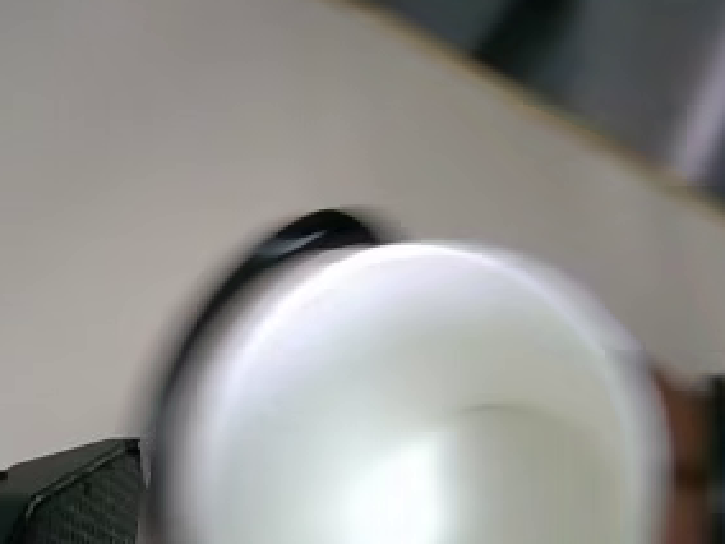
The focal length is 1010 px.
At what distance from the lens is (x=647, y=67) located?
1.528 ft

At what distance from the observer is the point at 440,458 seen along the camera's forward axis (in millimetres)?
188

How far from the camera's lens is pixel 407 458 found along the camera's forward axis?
0.618 ft

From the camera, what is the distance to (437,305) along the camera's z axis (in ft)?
0.57

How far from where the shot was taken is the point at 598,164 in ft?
0.91

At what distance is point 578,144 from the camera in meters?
0.28

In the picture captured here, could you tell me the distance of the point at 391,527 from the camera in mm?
185

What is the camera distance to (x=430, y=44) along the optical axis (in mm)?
305

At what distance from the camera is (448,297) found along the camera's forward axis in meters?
0.17
